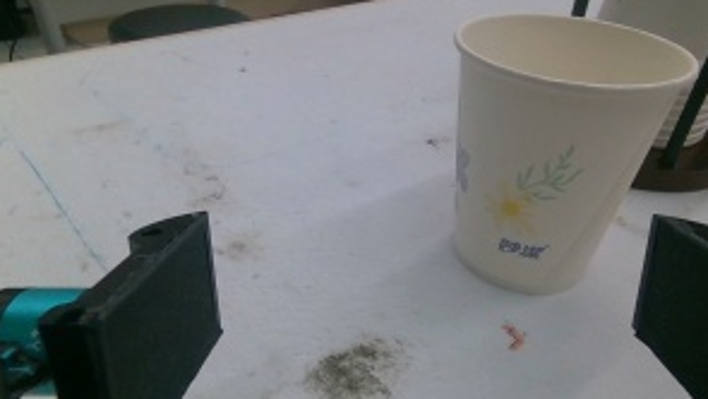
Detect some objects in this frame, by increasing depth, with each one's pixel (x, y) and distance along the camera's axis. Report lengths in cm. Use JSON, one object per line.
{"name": "white paper cup", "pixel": [558, 116], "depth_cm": 14.3}
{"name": "cardboard box", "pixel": [94, 32], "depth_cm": 165.3}

